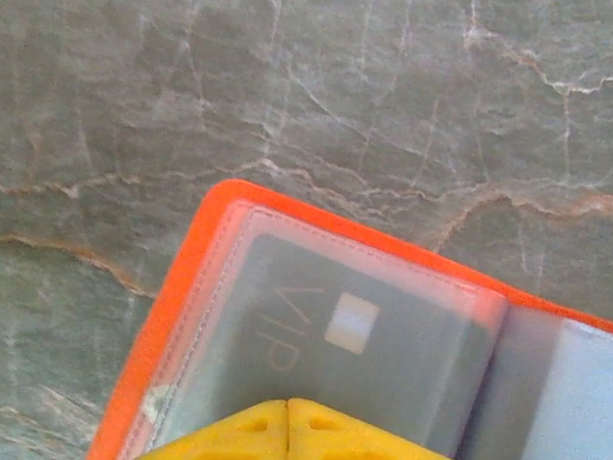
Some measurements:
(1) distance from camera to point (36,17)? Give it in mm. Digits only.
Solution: 126
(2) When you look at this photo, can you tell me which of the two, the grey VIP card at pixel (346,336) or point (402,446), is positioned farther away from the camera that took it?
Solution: grey VIP card at pixel (346,336)
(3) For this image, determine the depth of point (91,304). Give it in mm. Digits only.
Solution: 111
